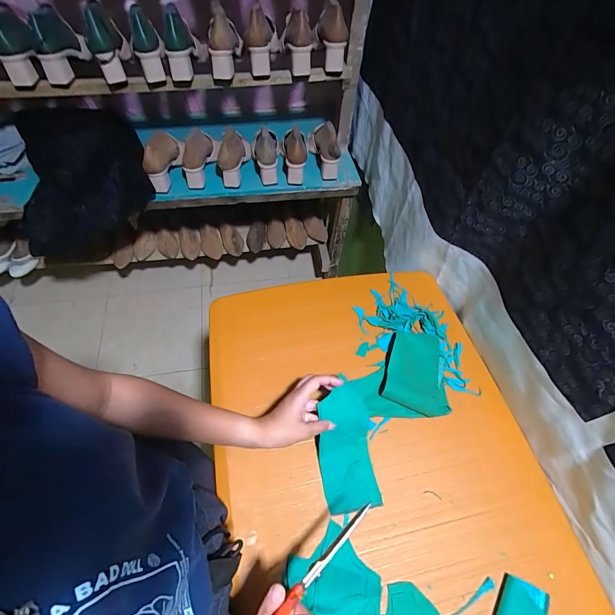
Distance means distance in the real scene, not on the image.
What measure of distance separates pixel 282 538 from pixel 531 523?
1.167 ft

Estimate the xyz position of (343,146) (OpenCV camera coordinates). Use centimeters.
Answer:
(11.9, -54.0, 114.9)

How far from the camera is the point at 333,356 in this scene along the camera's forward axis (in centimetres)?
61.3

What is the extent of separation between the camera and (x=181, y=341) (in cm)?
135.3

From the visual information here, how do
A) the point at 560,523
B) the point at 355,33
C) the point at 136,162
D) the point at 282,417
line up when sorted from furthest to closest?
the point at 355,33
the point at 136,162
the point at 560,523
the point at 282,417

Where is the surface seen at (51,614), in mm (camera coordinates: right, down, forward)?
(-130, 155, 171)

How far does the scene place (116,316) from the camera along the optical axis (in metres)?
1.364

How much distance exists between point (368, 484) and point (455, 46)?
777 mm

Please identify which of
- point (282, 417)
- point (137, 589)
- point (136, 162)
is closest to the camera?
point (137, 589)

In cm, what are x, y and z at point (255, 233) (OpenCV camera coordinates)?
(-20.7, -29.1, 134.1)

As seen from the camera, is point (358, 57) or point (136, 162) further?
point (358, 57)

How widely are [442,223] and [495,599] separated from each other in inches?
21.71

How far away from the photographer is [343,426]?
0.515 meters

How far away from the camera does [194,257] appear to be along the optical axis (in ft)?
4.076

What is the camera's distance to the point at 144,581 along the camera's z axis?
0.225 metres

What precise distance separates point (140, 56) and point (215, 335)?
60.5cm

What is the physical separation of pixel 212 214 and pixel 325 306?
3.054 ft

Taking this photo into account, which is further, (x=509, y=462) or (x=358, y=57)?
(x=358, y=57)

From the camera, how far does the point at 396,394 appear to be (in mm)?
565

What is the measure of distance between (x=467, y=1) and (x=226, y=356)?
2.419ft

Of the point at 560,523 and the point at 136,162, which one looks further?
the point at 136,162

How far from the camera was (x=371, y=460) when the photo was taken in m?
0.529

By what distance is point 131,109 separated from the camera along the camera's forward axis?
0.998 meters
